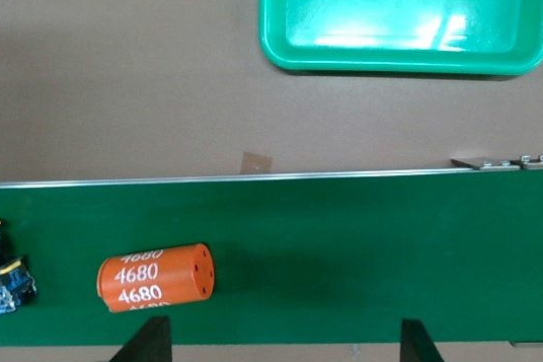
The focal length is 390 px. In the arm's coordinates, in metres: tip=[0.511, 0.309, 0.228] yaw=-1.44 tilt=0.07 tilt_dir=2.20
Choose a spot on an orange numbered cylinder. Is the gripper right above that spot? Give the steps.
Orange numbered cylinder: at (176, 275)
Spot straight below the gripper: (312, 229)
Gap right in the image: about -0.101 m
Gap up in the image: about -0.026 m
Image right, in the arm's axes = (cos(yaw), sin(yaw)) = (cos(-1.44), sin(-1.44)) = (0.130, -0.991)
Image up, in the arm's axes = (-sin(yaw), cos(yaw)) = (0.991, 0.130)
Move = gap right * image right + gap up * image up = -0.101 * (0.130, -0.991) + (-0.026) * (0.991, 0.130) = (-0.039, 0.097) m
New position = tip + move = (0.511, 0.309) + (-0.039, 0.097) = (0.472, 0.406) m
Length of the move = sqrt((-0.039)^2 + 0.097^2) = 0.105 m
Lined up (within 0.02 m)? 0.105 >= 0.02, so no
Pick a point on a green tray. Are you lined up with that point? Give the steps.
Green tray: at (366, 6)
Spot straight below the gripper: (312, 229)
Gap right in the image: about 0.046 m
Gap up in the image: about 0.192 m
Image right, in the arm's axes = (cos(yaw), sin(yaw)) = (cos(-1.44), sin(-1.44)) = (0.130, -0.991)
Image up, in the arm's axes = (-sin(yaw), cos(yaw)) = (0.991, 0.130)
Move = gap right * image right + gap up * image up = 0.046 * (0.130, -0.991) + 0.192 * (0.991, 0.130) = (0.196, -0.021) m
New position = tip + move = (0.511, 0.309) + (0.196, -0.021) = (0.707, 0.288) m
Length of the move = sqrt(0.196^2 + (-0.021)^2) = 0.197 m
Lined up (within 0.02 m)? 0.197 >= 0.02, so no
